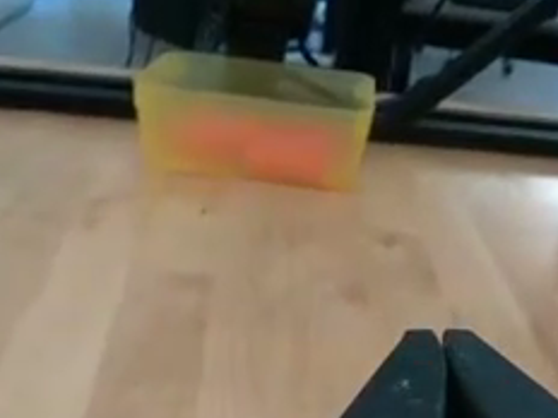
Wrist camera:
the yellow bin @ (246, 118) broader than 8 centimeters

Yes

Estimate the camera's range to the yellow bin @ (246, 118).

56.5 centimeters

